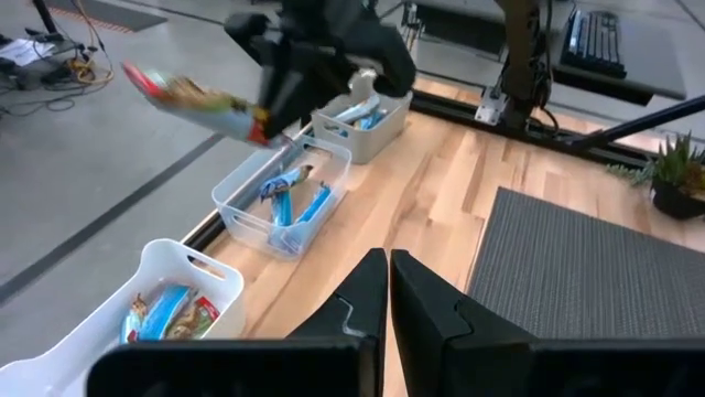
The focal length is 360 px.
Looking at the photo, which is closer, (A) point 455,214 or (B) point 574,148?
(A) point 455,214

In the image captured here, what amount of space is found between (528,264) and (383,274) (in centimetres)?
48.9

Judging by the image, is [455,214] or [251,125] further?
[455,214]

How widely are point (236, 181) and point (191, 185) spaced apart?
142.8cm

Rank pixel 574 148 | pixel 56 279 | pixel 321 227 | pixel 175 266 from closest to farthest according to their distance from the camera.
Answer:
pixel 175 266 < pixel 321 227 < pixel 574 148 < pixel 56 279

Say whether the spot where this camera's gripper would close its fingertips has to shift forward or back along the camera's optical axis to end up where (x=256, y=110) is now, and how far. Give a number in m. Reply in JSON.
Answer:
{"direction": "forward", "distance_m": 0.162}

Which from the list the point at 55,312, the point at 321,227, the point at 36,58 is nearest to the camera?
the point at 321,227

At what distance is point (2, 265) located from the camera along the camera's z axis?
1430 millimetres

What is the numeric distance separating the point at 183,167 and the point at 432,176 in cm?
163.7

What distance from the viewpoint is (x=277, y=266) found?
1.614ft

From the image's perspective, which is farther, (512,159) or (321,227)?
(512,159)

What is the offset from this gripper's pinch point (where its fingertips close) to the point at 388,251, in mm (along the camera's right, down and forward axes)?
(37, 53, 406)

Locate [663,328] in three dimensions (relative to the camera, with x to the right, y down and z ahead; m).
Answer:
(0.386, 0.158, 0.442)

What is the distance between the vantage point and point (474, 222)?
0.559 metres

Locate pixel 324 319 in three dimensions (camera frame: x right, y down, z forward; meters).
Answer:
(-0.006, 0.021, 0.064)

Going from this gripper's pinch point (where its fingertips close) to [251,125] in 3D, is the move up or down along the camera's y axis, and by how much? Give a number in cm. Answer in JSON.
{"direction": "up", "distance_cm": 7.6}

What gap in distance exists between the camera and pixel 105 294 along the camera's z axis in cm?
135.6

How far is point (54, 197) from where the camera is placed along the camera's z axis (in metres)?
1.696

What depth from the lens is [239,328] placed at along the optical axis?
40.5cm

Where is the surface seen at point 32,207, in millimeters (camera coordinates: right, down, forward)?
(-1506, 28, 1646)

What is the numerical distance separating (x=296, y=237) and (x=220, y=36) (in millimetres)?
3158

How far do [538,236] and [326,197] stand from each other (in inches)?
12.90

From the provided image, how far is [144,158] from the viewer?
6.305ft

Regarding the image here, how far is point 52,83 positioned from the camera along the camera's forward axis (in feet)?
7.739

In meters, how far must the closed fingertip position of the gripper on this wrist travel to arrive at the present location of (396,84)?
0.185

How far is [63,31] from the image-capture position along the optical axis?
9.302 feet

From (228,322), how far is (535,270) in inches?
16.04
